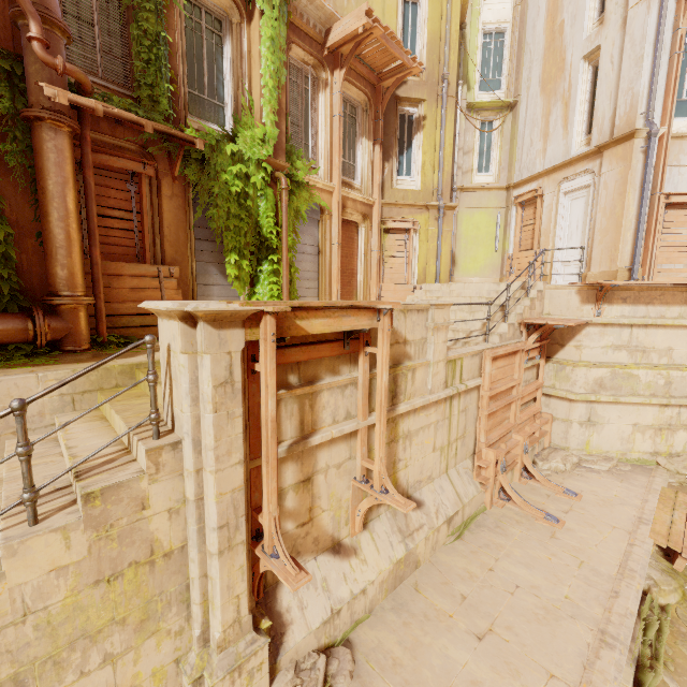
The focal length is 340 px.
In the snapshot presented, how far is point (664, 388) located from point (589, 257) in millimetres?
4990

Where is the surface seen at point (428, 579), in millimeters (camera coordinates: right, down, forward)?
(1429, 3944, 5750)

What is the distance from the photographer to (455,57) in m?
12.6

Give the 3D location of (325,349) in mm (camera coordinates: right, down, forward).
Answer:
(-230, 77, 4453)

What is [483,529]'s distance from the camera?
6.99 meters

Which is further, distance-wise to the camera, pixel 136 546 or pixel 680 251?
pixel 680 251

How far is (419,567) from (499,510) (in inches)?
107

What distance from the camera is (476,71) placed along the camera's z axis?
15.7m

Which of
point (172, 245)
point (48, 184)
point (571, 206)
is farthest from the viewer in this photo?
point (571, 206)

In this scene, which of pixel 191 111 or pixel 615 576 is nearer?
pixel 615 576

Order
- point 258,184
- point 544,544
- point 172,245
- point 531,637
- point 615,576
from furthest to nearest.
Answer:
point 258,184 > point 172,245 > point 544,544 > point 615,576 > point 531,637

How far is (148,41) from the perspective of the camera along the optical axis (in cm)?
681

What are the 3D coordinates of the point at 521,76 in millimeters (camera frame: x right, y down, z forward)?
(7871, -11818, 15219)

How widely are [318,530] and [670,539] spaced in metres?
7.24

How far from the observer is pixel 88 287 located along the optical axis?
6.77m

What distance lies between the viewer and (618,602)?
209 inches

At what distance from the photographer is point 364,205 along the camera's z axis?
1246 centimetres

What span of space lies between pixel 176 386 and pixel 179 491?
100 cm

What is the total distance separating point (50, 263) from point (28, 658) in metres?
5.26

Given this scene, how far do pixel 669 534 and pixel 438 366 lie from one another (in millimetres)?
5993

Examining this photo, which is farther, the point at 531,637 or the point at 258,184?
the point at 258,184

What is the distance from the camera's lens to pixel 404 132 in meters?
13.3

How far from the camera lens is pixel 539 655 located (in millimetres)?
4551
